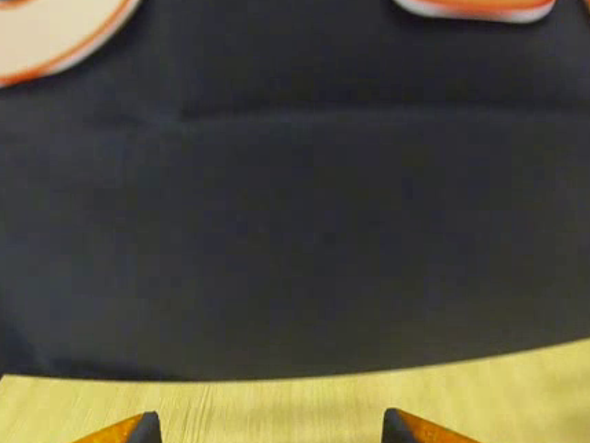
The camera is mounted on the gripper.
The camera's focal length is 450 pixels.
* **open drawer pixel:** not in the image
* **table (x, y):** (x=270, y=436)
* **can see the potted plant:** no
* **estimated depth of point (x=363, y=103):** 30.6 cm
